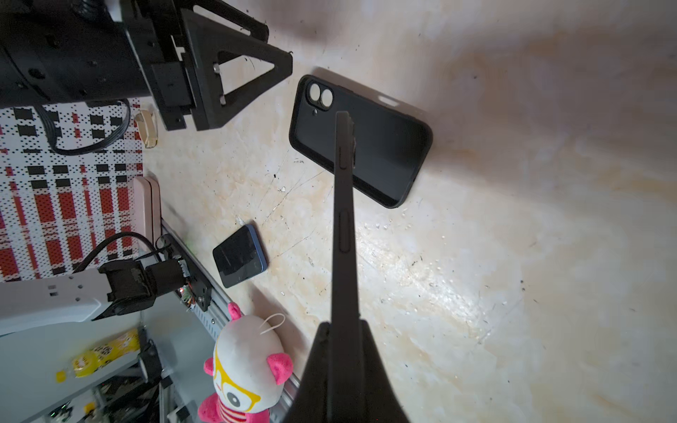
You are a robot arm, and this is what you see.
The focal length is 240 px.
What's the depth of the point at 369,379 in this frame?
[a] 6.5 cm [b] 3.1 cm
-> a
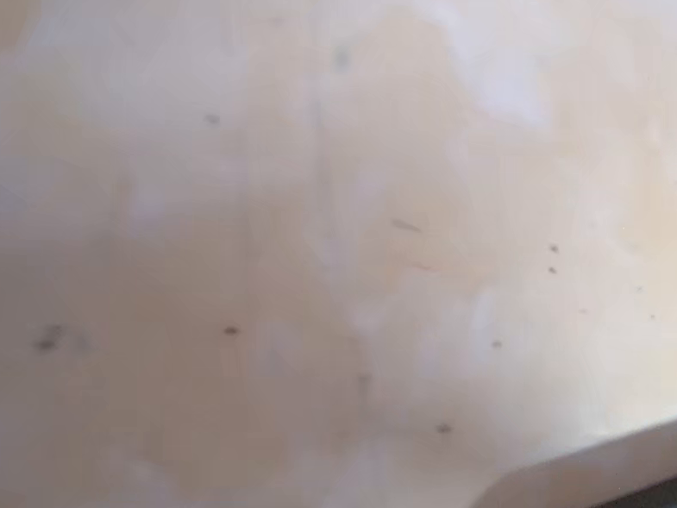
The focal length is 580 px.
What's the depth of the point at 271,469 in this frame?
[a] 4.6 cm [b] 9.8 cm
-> b
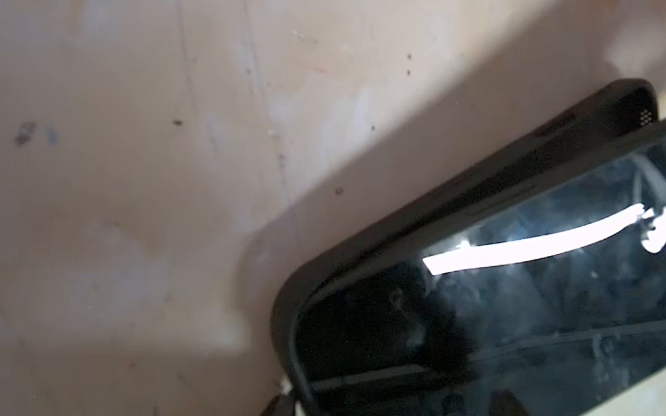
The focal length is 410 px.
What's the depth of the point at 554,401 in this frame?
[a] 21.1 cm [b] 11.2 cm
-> b
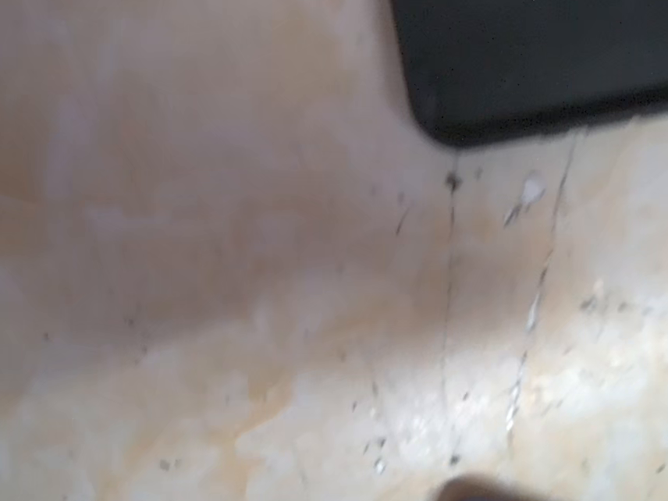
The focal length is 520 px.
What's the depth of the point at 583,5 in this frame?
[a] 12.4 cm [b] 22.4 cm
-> a
